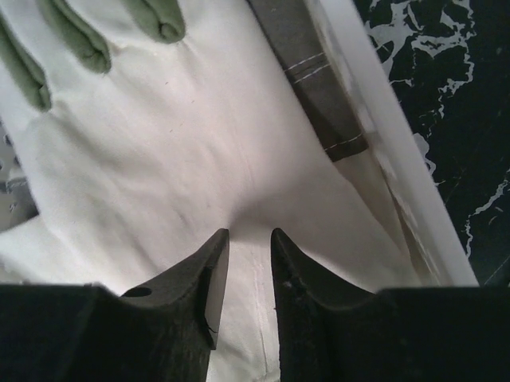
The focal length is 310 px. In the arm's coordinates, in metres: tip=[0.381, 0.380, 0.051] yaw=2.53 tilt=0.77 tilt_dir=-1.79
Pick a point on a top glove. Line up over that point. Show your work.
Top glove: at (160, 143)
Where the gripper would land: (250, 235)
Error right in the picture ≈ -0.035 m
Error up in the picture ≈ 0.043 m
Picture right, in the arm's axes = (cos(yaw), sin(yaw)) = (cos(2.53), sin(2.53)) = (-0.819, 0.574)
Picture up, in the arm's axes = (-sin(yaw), cos(yaw)) = (-0.574, -0.819)
Move = error right * picture right + error up * picture up = -0.035 * (-0.819, 0.574) + 0.043 * (-0.574, -0.819) = (0.004, -0.055) m
Target = tip + move = (0.381, 0.380) + (0.004, -0.055) = (0.385, 0.325) m
Length of the move = sqrt(0.004^2 + (-0.055)^2) = 0.055 m
Already lined up (within 0.02 m)? 0.055 >= 0.02, so no
